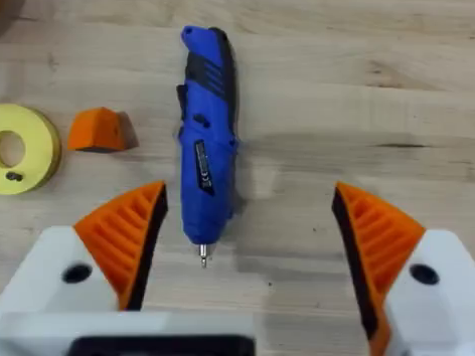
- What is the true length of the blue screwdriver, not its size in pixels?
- Approximately 7.9 inches.
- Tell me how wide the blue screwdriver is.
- Approximately 2.0 inches.
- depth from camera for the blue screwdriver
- Approximately 13.2 inches.
